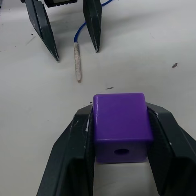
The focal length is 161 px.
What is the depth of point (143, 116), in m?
0.08
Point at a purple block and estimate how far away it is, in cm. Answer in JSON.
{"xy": [121, 125], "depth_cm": 7.6}
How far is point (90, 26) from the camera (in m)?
0.15
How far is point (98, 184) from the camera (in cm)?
8.5
